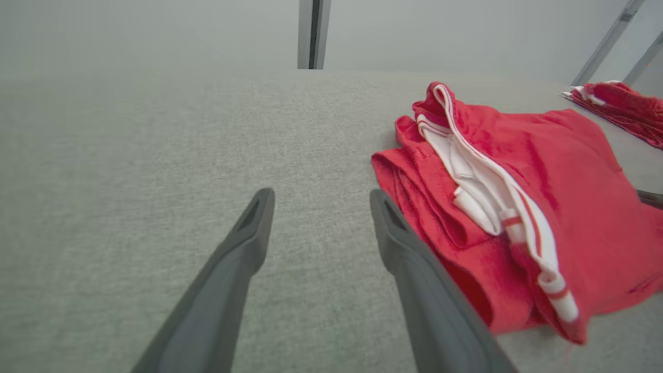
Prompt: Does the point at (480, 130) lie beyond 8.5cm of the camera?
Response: yes

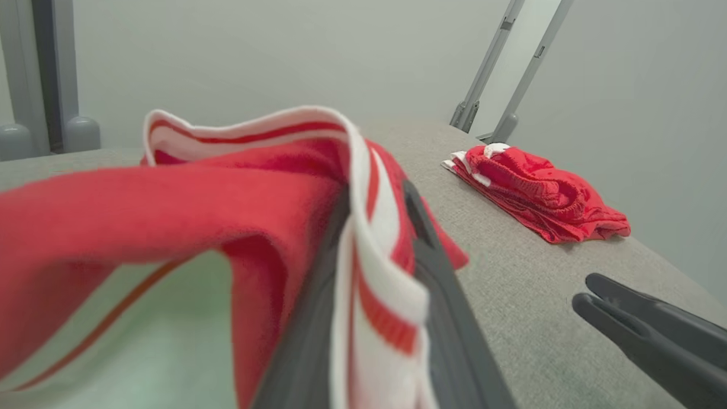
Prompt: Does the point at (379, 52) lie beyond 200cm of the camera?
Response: no

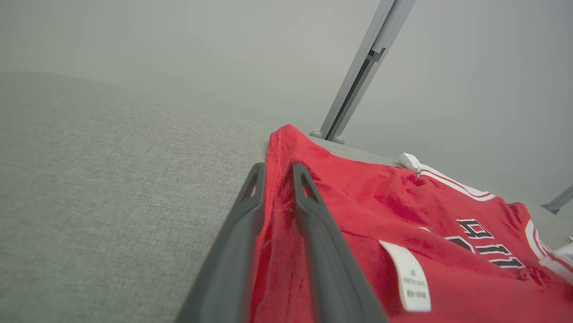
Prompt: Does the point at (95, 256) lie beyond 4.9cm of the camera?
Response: yes

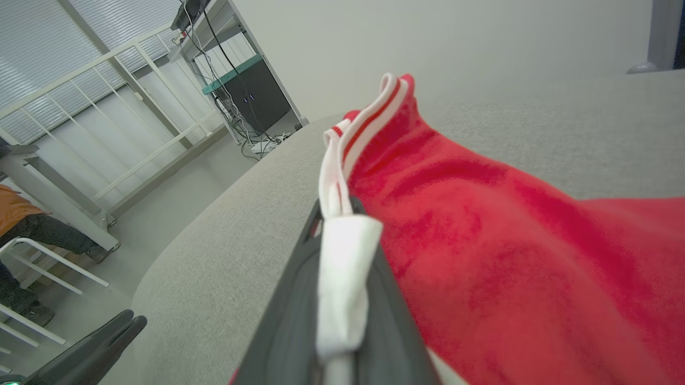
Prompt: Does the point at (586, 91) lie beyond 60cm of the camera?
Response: no

